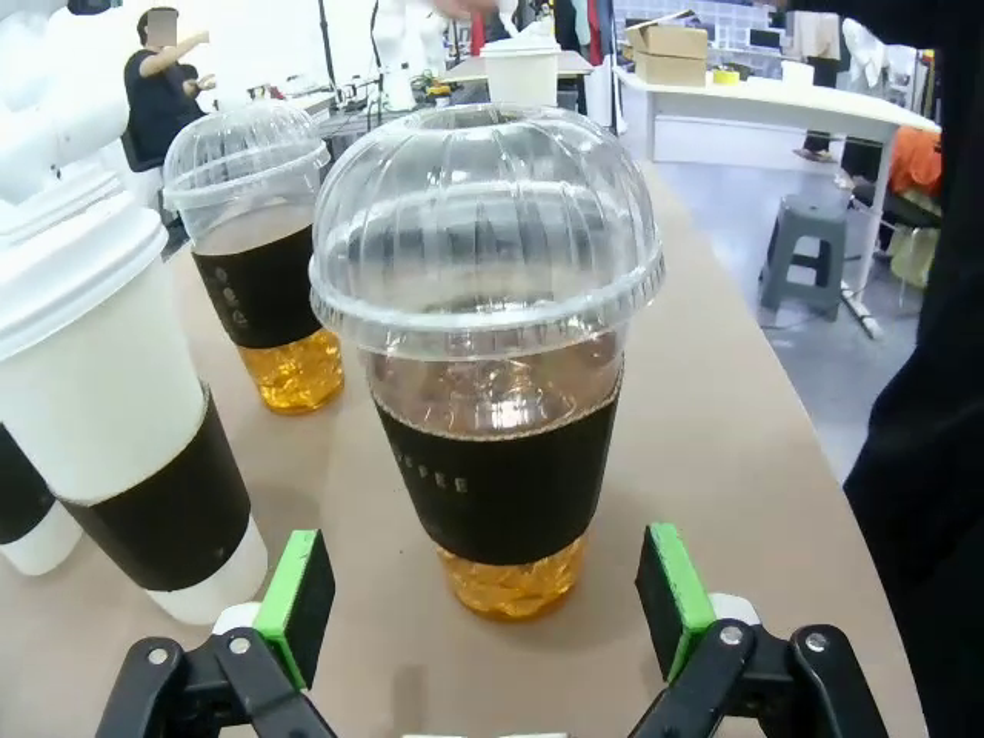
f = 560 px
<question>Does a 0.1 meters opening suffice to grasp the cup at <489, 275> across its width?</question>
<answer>Yep</answer>
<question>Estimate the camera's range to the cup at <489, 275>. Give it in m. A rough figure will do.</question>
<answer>0.11</answer>
